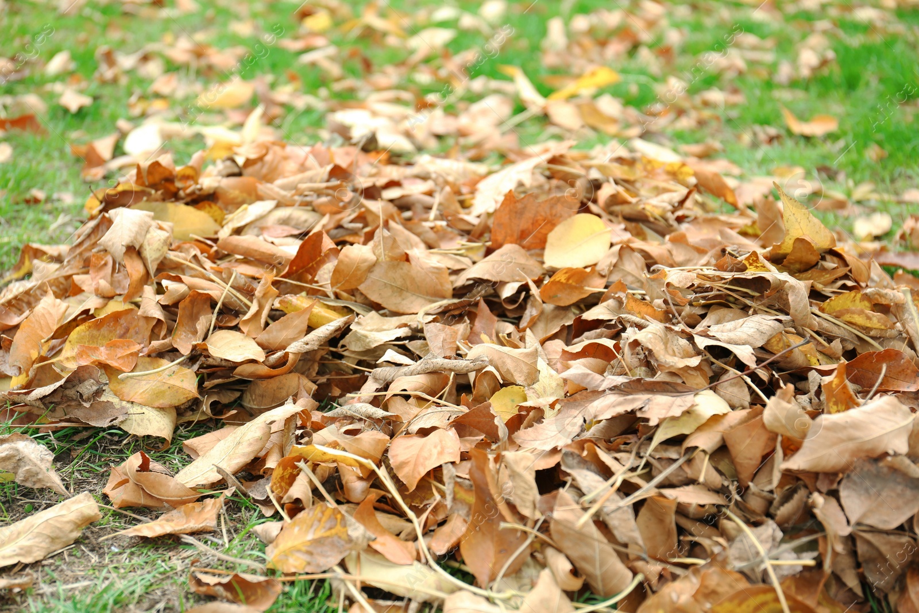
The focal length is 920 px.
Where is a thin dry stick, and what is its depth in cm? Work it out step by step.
Pixel: (416, 525)
Endpoints: (324, 445), (498, 599)
Apparent span = √((498 − 324)² + (599 − 445)²) = 232 px
Real span ≈ 16.7 cm
Depth = focal length × real span / apparent span = 920 × 16.7 / 232 = 66.2 cm
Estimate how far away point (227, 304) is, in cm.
83.8
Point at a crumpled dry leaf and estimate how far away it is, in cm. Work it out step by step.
Pixel: (181, 520)
Endpoints: (119, 533), (223, 507)
Apparent span = √((223 − 119)² + (533 − 507)²) = 107 px
Real span ≈ 7.9 cm
Depth = focal length × real span / apparent span = 920 × 7.9 / 107 = 67.9 cm
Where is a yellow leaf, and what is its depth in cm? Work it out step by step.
Pixel: (182, 219)
Endpoints: (135, 204), (216, 231)
Apparent span = √((216 − 135)² + (231 − 204)²) = 85 px
Real span ≈ 8.7 cm
Depth = focal length × real span / apparent span = 920 × 8.7 / 85 = 94.2 cm
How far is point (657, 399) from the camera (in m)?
0.664
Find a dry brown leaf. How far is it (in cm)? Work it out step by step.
Pixel: (488, 529)
Endpoints: (479, 450), (494, 580)
Apparent span = √((494 − 479)² + (580 − 450)²) = 131 px
Real span ≈ 9.0 cm
Depth = focal length × real span / apparent span = 920 × 9.0 / 131 = 63.2 cm
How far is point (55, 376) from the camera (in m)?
0.779
